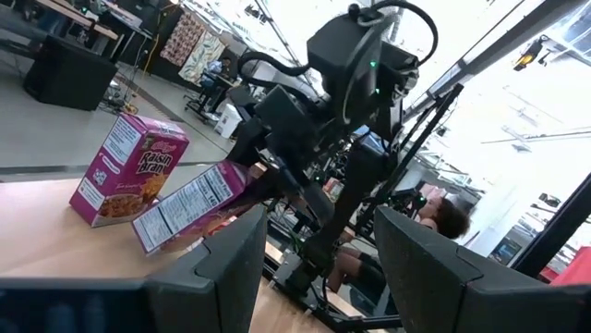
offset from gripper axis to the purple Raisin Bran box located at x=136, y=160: 7.0 in to the left / 1.6 in down.
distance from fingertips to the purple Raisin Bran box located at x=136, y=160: 10.5 in.
